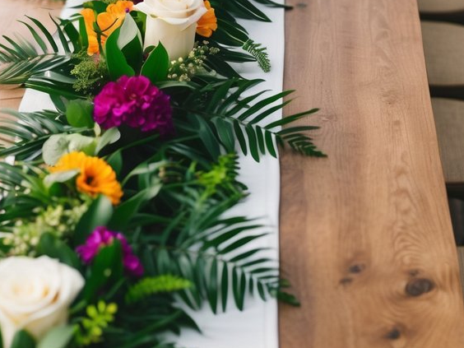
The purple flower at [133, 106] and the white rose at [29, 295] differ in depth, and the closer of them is the white rose.
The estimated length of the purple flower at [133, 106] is 8.5 cm.
